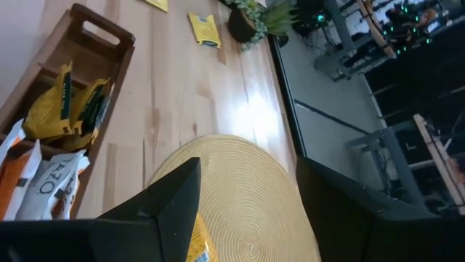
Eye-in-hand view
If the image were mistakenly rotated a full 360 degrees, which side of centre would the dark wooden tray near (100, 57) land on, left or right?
left
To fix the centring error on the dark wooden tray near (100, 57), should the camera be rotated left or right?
left
